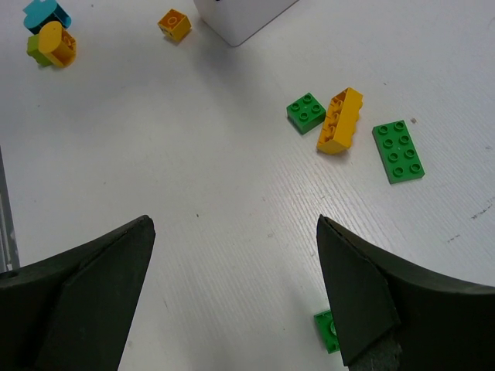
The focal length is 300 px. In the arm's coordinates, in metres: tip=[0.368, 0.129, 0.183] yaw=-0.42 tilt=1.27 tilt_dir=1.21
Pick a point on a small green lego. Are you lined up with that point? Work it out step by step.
Small green lego: at (306, 114)
Going straight down, the gripper lands at: (271, 267)
Error right in the image: about 0.044 m
Error up in the image: about 0.158 m
Image right, in the arm's axes = (cos(yaw), sin(yaw)) = (cos(-0.42), sin(-0.42)) = (0.913, -0.408)
Image up, in the arm's axes = (-sin(yaw), cos(yaw)) = (0.408, 0.913)
Move = error right * image right + error up * image up = 0.044 * (0.913, -0.408) + 0.158 * (0.408, 0.913) = (0.105, 0.126) m
Goal = tip + move = (0.368, 0.129) + (0.105, 0.126) = (0.473, 0.255) m
Length of the move = sqrt(0.105^2 + 0.126^2) = 0.164 m
Lined up (within 0.02 m)? 0.164 >= 0.02, so no
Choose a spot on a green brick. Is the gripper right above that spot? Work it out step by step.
Green brick: at (401, 161)
Going straight down, the gripper lands at: (271, 267)
Error right in the image: about 0.135 m
Error up in the image: about 0.098 m
Image right, in the arm's axes = (cos(yaw), sin(yaw)) = (cos(-0.42), sin(-0.42)) = (0.913, -0.408)
Image up, in the arm's axes = (-sin(yaw), cos(yaw)) = (0.408, 0.913)
Move = error right * image right + error up * image up = 0.135 * (0.913, -0.408) + 0.098 * (0.408, 0.913) = (0.163, 0.034) m
Goal = tip + move = (0.368, 0.129) + (0.163, 0.034) = (0.531, 0.163) m
Length of the move = sqrt(0.163^2 + 0.034^2) = 0.167 m
Lined up (within 0.02 m)? 0.167 >= 0.02, so no
